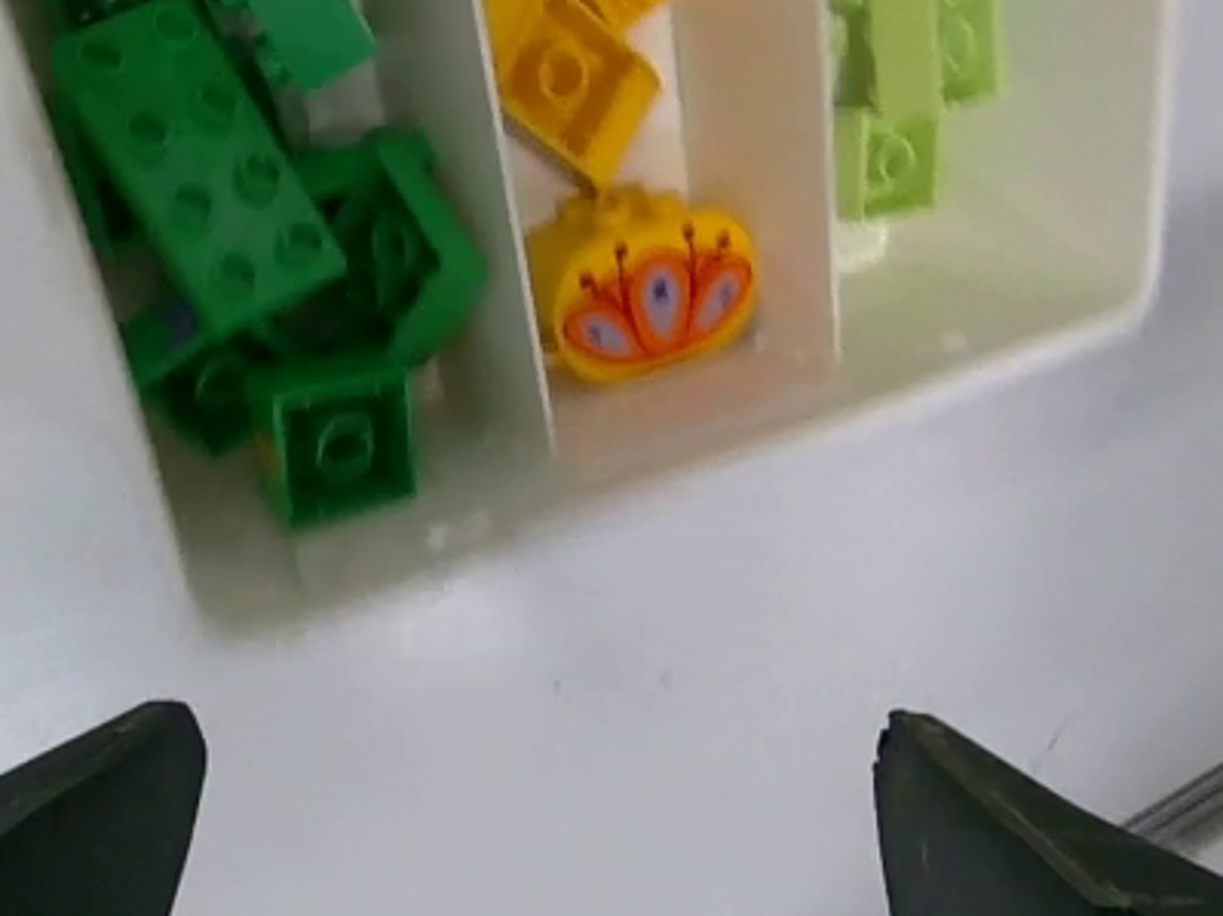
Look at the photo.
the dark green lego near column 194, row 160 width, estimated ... 33 millimetres
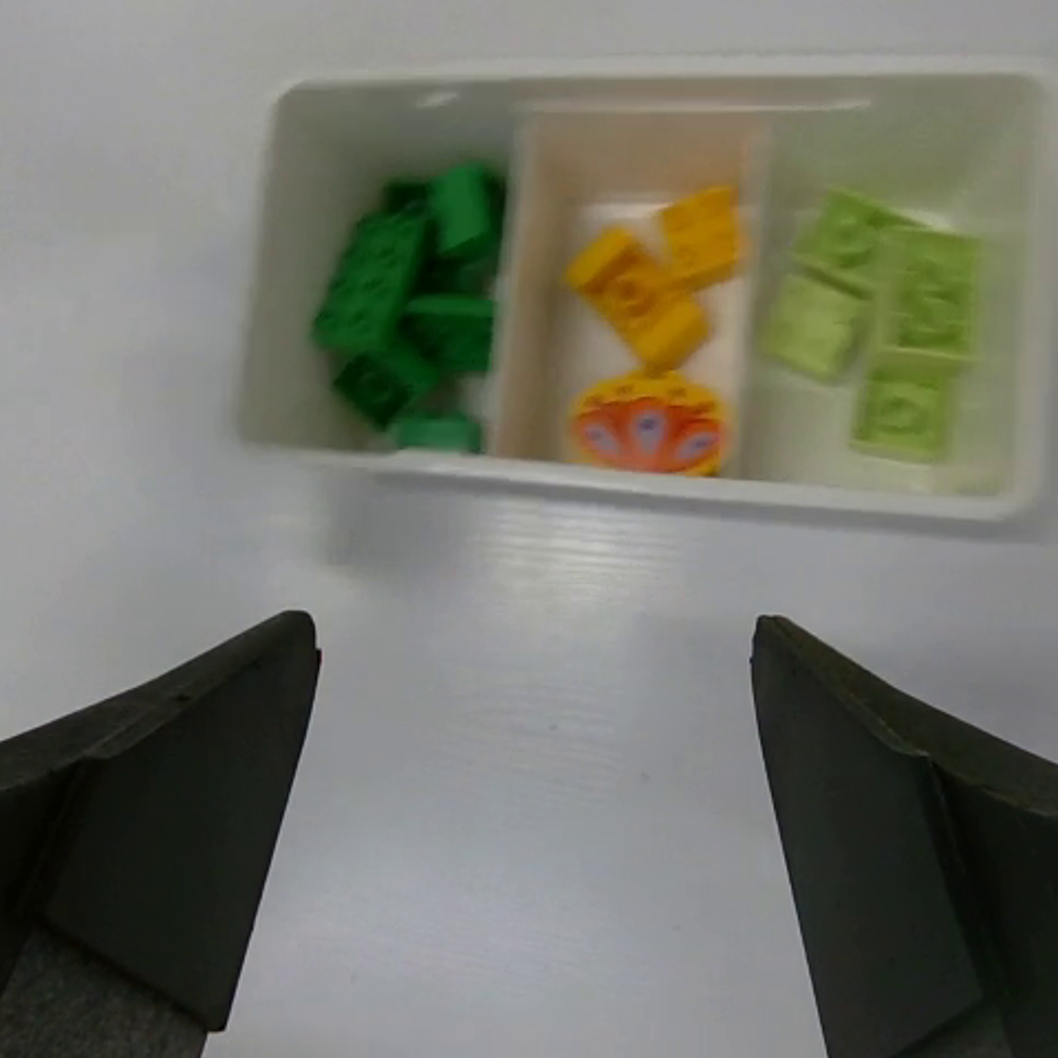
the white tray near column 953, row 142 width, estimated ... 145 millimetres
